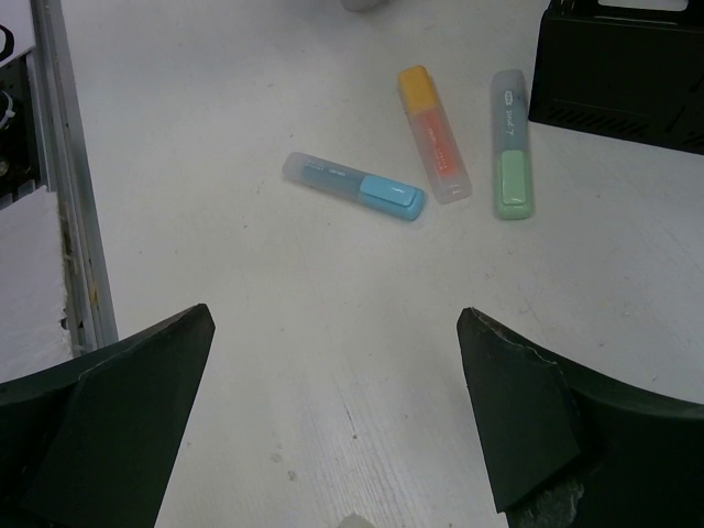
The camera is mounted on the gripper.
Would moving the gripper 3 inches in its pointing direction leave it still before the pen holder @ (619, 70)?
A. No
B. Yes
B

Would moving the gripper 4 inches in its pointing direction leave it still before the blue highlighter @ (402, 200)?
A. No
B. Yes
B

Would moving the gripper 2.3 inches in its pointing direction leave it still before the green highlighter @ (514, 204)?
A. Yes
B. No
A

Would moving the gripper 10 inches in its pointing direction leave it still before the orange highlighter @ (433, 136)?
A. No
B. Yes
A

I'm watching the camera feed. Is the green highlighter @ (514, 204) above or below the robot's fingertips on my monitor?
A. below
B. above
B

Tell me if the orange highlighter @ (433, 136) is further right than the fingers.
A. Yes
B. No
A

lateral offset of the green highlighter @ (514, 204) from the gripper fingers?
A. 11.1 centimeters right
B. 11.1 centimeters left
A

